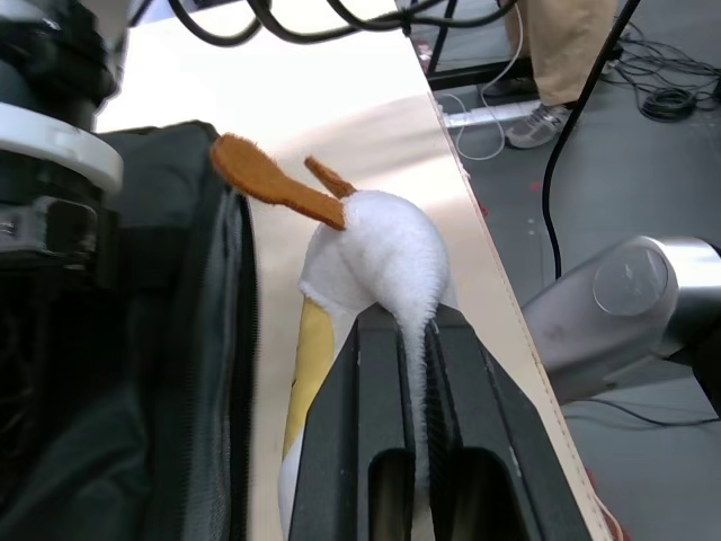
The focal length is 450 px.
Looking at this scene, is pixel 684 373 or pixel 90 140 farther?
pixel 684 373

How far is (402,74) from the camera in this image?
36.4 centimetres

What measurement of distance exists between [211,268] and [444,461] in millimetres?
157

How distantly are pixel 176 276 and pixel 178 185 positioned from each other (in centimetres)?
6.3

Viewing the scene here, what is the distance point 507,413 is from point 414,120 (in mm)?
293

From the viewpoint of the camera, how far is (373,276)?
0.091 m

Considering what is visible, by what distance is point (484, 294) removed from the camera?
0.219 metres

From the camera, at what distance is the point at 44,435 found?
0.142 m

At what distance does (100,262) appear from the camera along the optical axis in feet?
0.525

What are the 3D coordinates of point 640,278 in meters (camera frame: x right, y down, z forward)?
(0.202, 0.010, 0.319)

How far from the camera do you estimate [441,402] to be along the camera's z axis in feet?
0.217

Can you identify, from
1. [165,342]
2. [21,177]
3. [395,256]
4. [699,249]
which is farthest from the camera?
[699,249]

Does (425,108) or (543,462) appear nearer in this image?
(543,462)

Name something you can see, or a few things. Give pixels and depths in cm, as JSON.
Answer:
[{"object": "plush", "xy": [383, 244], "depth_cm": 9.2}]

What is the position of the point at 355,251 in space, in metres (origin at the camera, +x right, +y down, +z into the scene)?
(-0.001, -0.003, 0.098)

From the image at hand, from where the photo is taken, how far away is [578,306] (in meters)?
0.369

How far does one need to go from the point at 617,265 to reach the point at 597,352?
7.1cm

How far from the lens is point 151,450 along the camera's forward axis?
147mm
